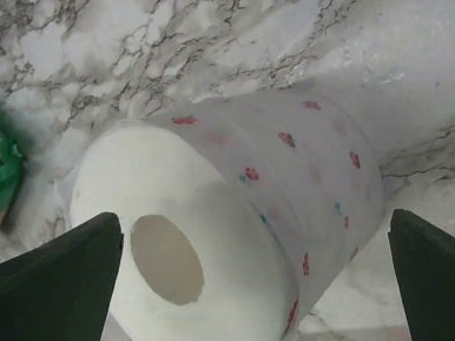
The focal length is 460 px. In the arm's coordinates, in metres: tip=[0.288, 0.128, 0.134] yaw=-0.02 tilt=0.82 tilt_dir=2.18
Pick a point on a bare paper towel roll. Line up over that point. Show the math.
Bare paper towel roll: pixel (244, 198)
Where the gripper would land: (302, 194)
Gap right in the image ~ -0.009 m
Gap up in the image ~ 0.004 m
Image right, in the arm's axes = (cos(yaw), sin(yaw)) = (cos(-0.02), sin(-0.02)) = (1.000, -0.020)
Image up, in the arm's axes = (-sin(yaw), cos(yaw)) = (0.020, 1.000)
Move = gap right * image right + gap up * image up = -0.009 * (1.000, -0.020) + 0.004 * (0.020, 1.000) = (-0.009, 0.004) m
Target = tip + move = (0.288, 0.128) + (-0.009, 0.004) = (0.279, 0.132) m
Distance to move = sqrt((-0.009)**2 + 0.004**2) = 0.010 m
Lined up before the move (within 0.02 m)? 0.010 < 0.02, so yes
